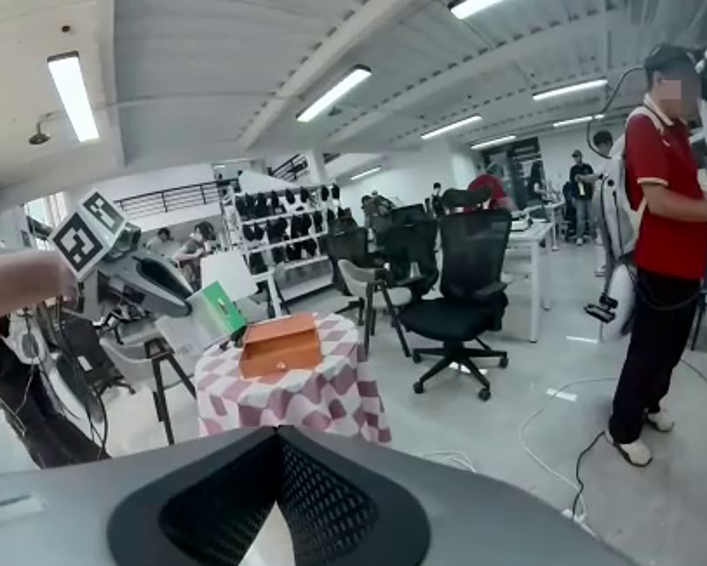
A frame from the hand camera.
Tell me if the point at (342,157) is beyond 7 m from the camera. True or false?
false
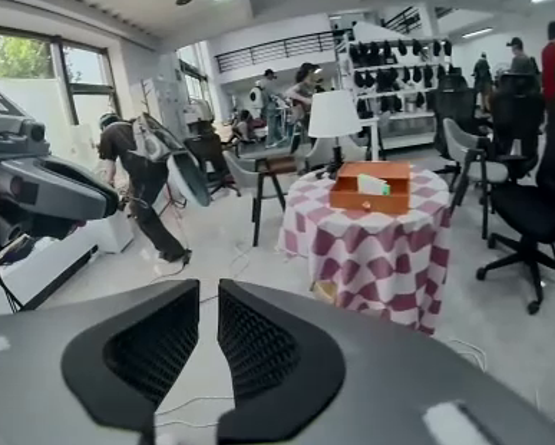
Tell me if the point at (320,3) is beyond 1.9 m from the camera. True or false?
true
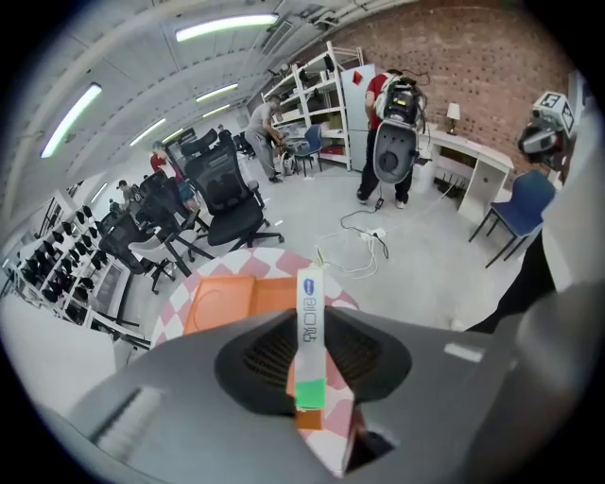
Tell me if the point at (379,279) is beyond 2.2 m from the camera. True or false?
false
